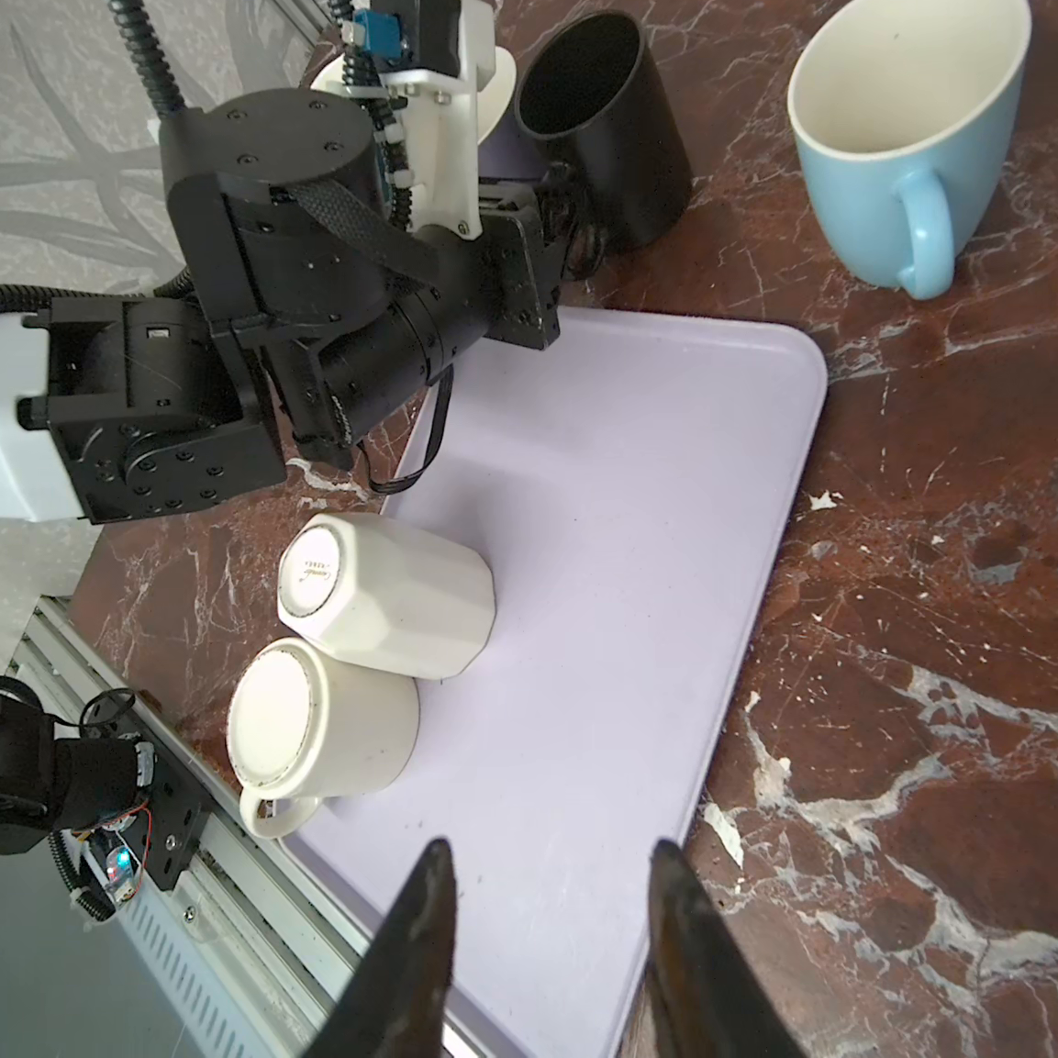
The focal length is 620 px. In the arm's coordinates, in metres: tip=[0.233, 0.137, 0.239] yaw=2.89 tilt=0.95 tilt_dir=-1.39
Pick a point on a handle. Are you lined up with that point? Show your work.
Handle: at (929, 272)
Going straight down, the gripper lands at: (801, 801)
Error right in the image ≈ 0.082 m
Error up in the image ≈ 0.181 m
Image right, in the arm's axes = (cos(yaw), sin(yaw)) = (cos(2.89), sin(2.89)) = (-0.969, 0.249)
Image up, in the arm's axes = (-sin(yaw), cos(yaw)) = (-0.249, -0.969)
Move = error right × image right + error up × image up = 0.082 × (-0.969, 0.249) + 0.181 × (-0.249, -0.969) = (-0.125, -0.155) m
Target = tip + move = (0.233, 0.137) + (-0.125, -0.155) = (0.108, -0.018) m
Distance to move = √((-0.125)² + (-0.155)²) = 0.199 m
Lined up (within 0.02 m)? 0.199 ≥ 0.02, so no
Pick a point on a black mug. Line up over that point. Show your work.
Black mug: at (641, 161)
Going straight down, the gripper lands at: (801, 801)
Error right in the image ≈ -0.037 m
Error up in the image ≈ 0.321 m
Image right, in the arm's axes = (cos(yaw), sin(yaw)) = (cos(2.89), sin(2.89)) = (-0.969, 0.249)
Image up, in the arm's axes = (-sin(yaw), cos(yaw)) = (-0.249, -0.969)
Move = error right × image right + error up × image up = -0.037 × (-0.969, 0.249) + 0.321 × (-0.249, -0.969) = (-0.044, -0.320) m
Target = tip + move = (0.233, 0.137) + (-0.044, -0.320) = (0.189, -0.183) m
Distance to move = √((-0.044)² + (-0.320)²) = 0.323 m
Already lined up (within 0.02 m)? 0.323 ≥ 0.02, so no
